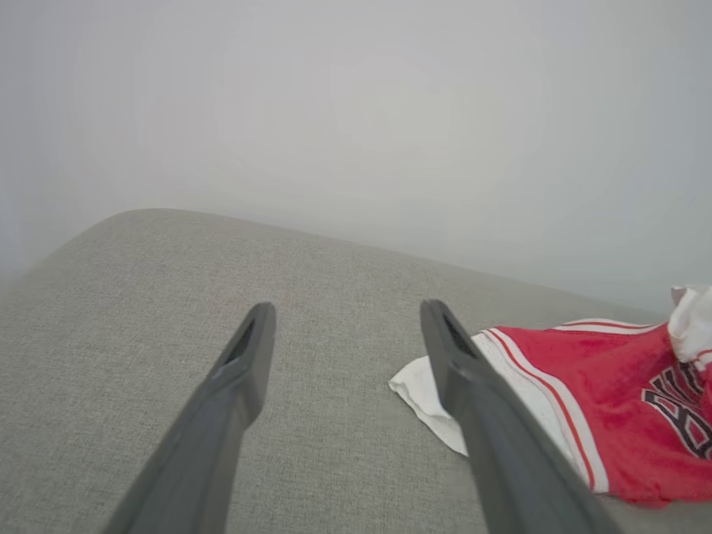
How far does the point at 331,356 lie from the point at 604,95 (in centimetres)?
54.7

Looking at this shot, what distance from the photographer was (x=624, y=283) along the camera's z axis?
0.696 meters

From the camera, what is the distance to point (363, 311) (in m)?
0.352

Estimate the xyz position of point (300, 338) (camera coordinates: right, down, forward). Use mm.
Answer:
(-46, 60, 308)

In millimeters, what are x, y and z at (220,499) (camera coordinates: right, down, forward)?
(-24, 41, 65)

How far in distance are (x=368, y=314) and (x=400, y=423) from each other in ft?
0.370

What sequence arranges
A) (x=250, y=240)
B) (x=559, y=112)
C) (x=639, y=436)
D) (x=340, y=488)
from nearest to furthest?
(x=340, y=488) < (x=639, y=436) < (x=250, y=240) < (x=559, y=112)

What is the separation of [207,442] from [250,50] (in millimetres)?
565

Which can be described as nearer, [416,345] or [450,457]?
[450,457]

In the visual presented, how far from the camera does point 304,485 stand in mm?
218

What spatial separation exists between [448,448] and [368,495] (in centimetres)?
6.5

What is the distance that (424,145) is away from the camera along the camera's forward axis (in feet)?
1.847

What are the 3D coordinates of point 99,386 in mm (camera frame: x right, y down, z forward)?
(-173, 81, 242)

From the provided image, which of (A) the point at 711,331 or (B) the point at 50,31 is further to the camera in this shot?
(B) the point at 50,31

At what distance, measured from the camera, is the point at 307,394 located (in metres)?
0.265

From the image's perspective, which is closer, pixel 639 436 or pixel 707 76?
pixel 639 436

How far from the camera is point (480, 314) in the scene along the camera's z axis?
0.386 meters

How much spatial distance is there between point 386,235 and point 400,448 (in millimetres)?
440

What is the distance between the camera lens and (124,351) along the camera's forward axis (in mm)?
268

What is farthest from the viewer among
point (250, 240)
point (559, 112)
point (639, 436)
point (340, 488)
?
point (559, 112)

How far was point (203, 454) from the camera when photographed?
6.3 cm

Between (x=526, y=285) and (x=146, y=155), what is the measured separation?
61.7 cm

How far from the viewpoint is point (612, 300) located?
718 mm
